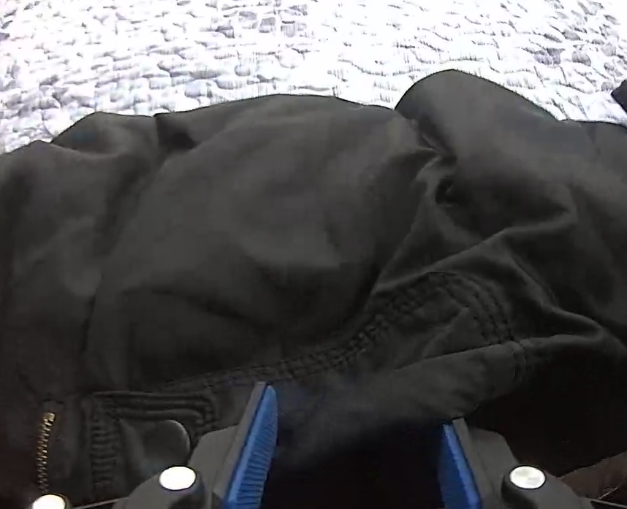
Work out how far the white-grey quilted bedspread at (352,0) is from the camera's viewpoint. around 36.9 cm
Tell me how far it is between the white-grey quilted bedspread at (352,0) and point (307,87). around 13.2 cm
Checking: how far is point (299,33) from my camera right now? around 34.9 cm
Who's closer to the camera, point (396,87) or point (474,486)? point (474,486)
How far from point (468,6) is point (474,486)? around 42.0 cm
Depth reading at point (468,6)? around 36.3 cm
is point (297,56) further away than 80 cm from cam no
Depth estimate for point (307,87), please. around 31.6 cm
